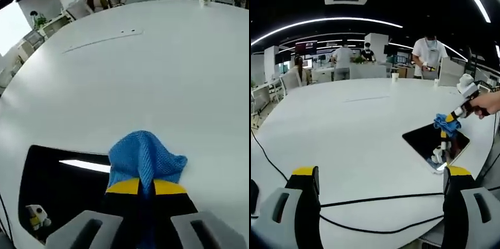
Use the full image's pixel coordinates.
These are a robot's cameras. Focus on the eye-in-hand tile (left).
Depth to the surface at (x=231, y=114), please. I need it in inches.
5.4
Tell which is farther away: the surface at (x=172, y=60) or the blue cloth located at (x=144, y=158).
surface at (x=172, y=60)
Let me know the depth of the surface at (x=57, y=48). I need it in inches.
17.4
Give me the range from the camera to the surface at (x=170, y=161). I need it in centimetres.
10.7
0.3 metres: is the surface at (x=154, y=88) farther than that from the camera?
No.
